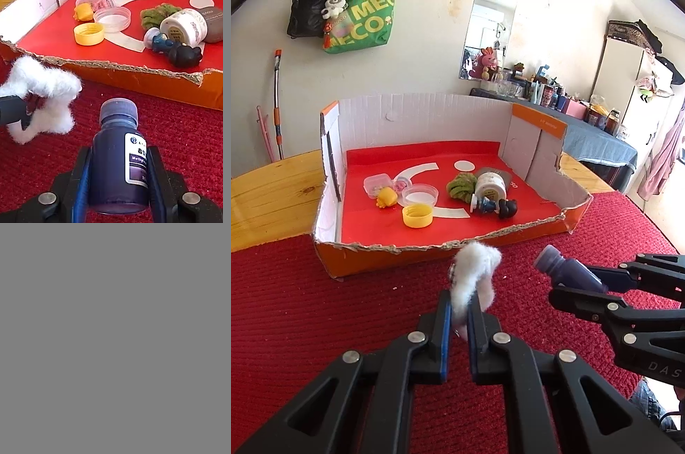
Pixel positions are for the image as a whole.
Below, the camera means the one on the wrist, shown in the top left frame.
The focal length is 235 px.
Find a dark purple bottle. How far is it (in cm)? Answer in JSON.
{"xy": [118, 167], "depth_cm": 9.7}
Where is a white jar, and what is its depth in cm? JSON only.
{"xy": [185, 26], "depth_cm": 18.5}
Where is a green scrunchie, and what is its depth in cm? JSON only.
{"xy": [155, 14], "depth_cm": 21.7}
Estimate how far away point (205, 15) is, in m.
0.223
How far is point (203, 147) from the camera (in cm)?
15.3
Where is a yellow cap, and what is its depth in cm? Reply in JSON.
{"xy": [88, 33], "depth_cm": 23.5}
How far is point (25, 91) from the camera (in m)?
0.143
